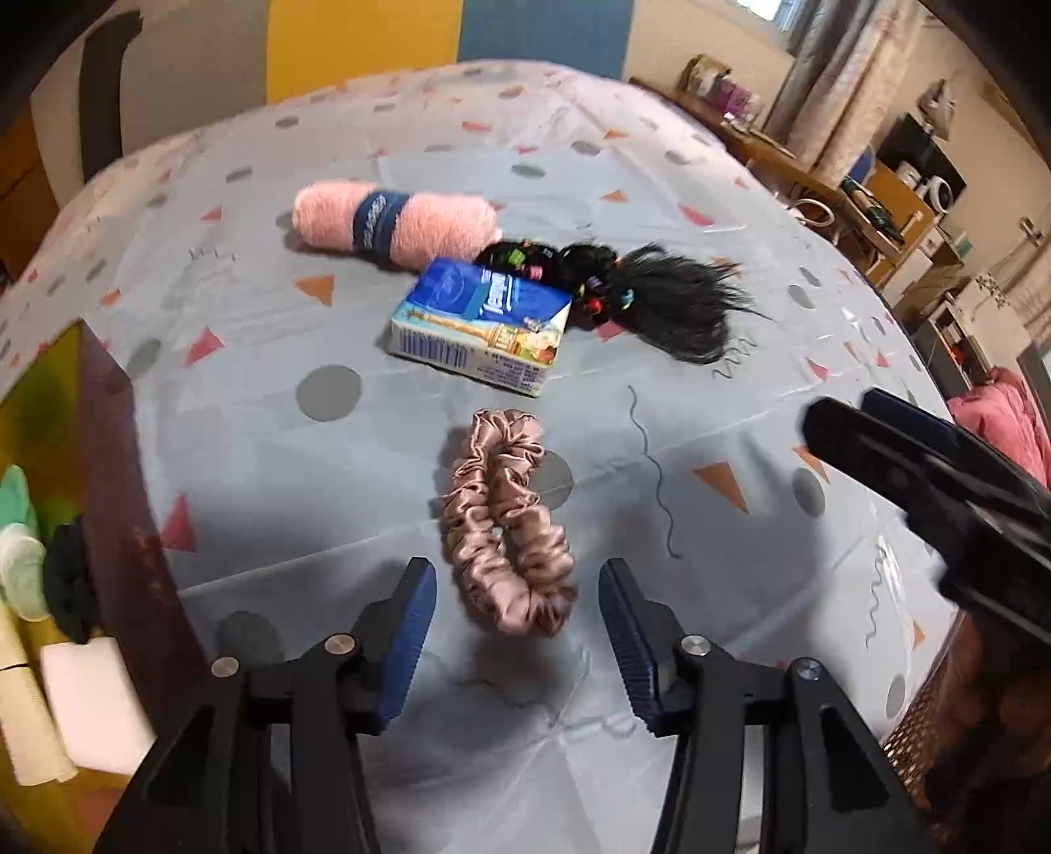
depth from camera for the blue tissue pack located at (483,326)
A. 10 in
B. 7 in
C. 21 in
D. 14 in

B.

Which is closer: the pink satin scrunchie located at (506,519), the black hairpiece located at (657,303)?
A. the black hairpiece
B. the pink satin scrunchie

B.

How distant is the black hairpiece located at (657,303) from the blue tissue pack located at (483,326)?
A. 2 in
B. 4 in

B.

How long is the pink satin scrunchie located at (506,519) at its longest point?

3 in.

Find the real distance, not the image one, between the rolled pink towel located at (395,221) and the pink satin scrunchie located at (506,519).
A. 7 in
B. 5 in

A.

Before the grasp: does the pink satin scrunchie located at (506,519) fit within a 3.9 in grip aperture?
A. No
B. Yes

B.

